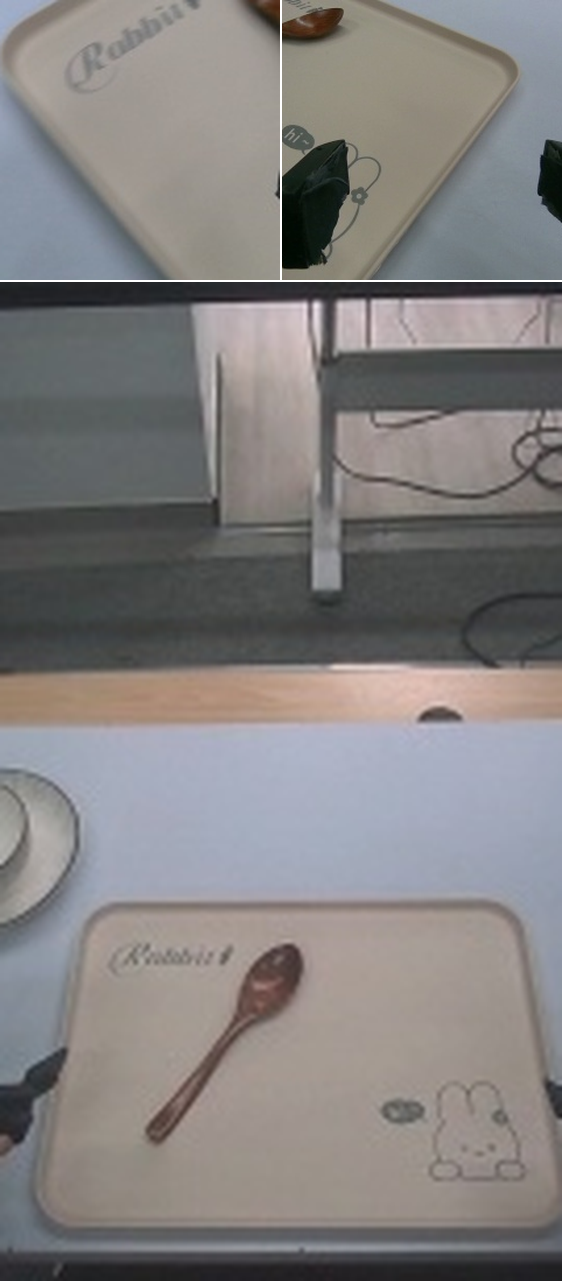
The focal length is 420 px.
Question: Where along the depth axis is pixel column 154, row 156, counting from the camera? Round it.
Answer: about 0.21 metres

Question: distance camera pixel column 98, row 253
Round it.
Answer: about 0.19 metres

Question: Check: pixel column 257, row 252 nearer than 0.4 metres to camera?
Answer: yes

